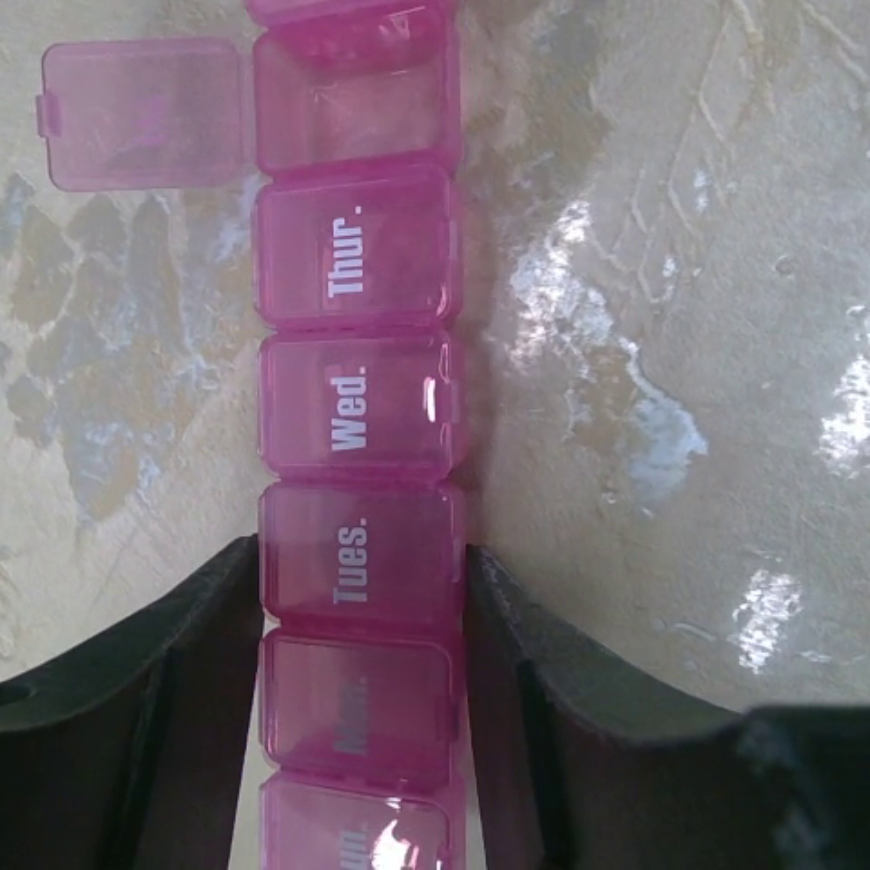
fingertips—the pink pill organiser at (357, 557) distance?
1.7 centimeters.
